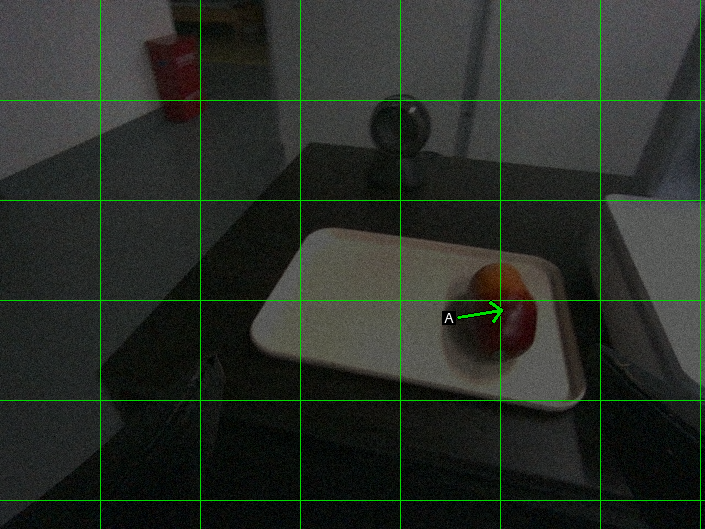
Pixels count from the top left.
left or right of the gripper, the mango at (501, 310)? Right
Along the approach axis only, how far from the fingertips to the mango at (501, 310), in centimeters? 23.9 centimetres
